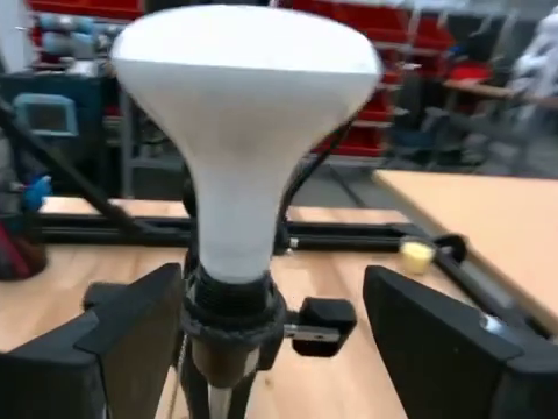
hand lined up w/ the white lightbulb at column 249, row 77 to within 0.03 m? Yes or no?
no
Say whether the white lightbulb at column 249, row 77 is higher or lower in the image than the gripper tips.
higher
